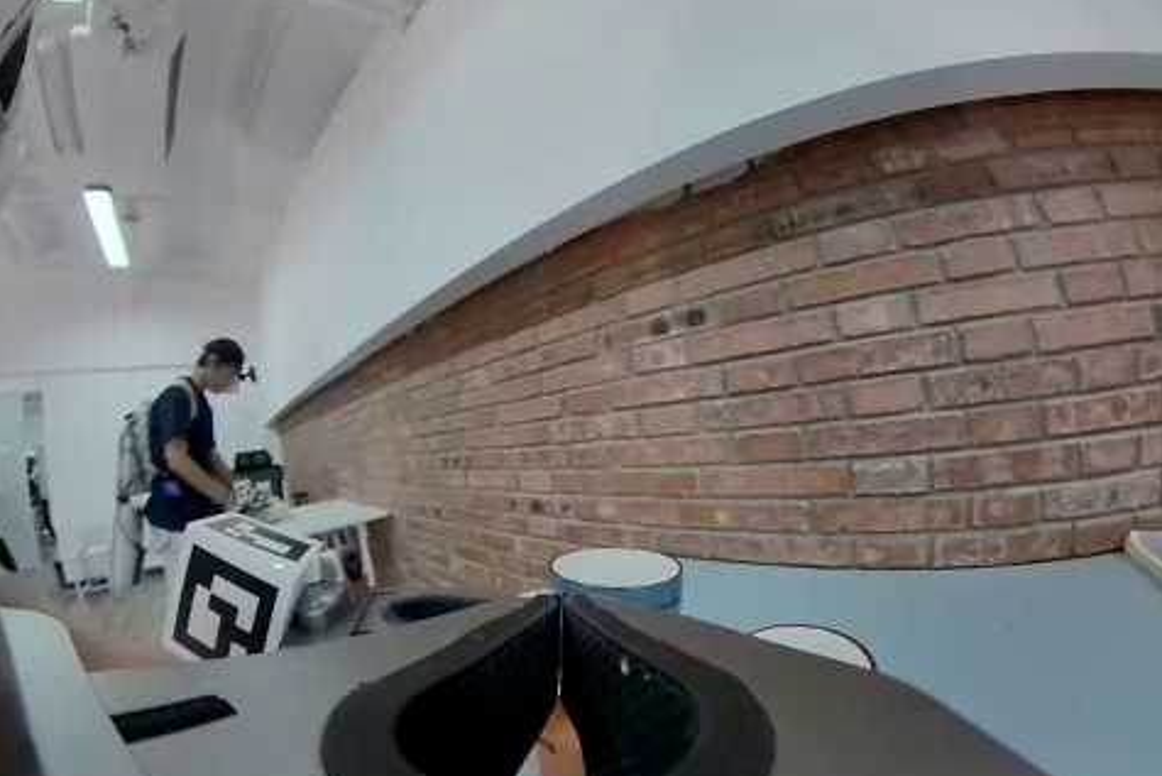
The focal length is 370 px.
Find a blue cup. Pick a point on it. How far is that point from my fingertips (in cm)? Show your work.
Where the fingertips would meet: pixel (536, 592), depth ≈ 10.7 cm
Blue cup: pixel (612, 578), depth ≈ 18.9 cm
Ahead = object depth − fingertip depth = 18.9 − 10.7 = 8.2 cm
Right of the fingertips ≈ 3.5 cm
Down from the fingertips ≈ 3.3 cm
Total distance = √(ahead² + right² + down²) = √(8.2² + 3.5² + 3.3²) = 9.5 cm
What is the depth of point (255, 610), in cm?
11.9
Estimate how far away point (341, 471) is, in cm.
195.1
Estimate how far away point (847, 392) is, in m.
0.464
